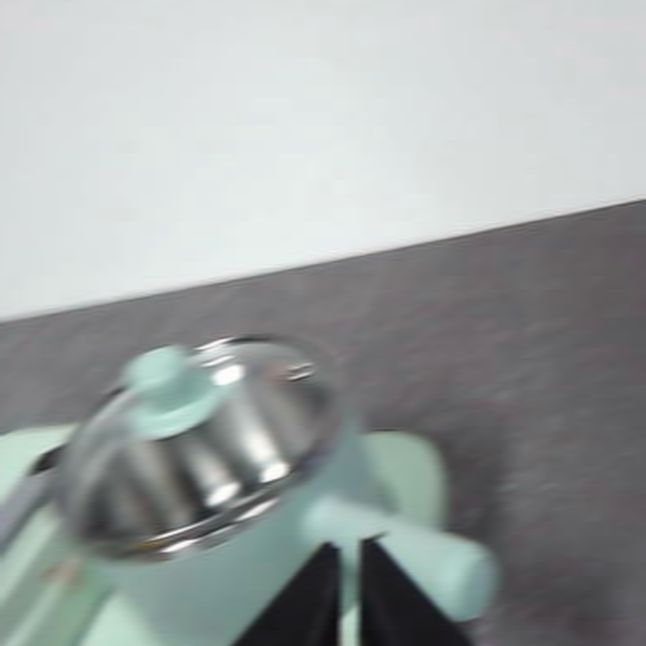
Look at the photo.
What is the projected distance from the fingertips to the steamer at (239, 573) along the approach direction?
approx. 7.1 inches
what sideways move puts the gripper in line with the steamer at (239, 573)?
1.9 inches left
